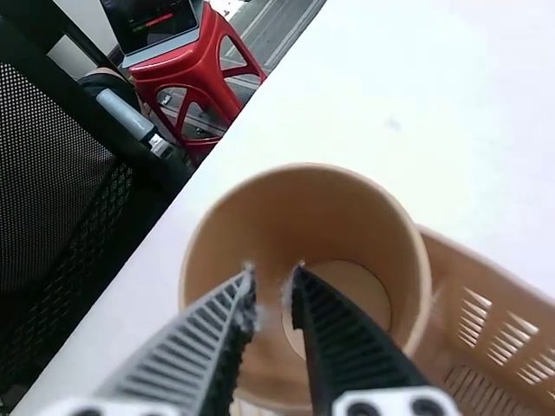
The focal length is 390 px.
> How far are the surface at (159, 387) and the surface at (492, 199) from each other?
0.236m
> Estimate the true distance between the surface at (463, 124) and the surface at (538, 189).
0.061m
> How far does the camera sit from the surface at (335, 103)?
0.296m
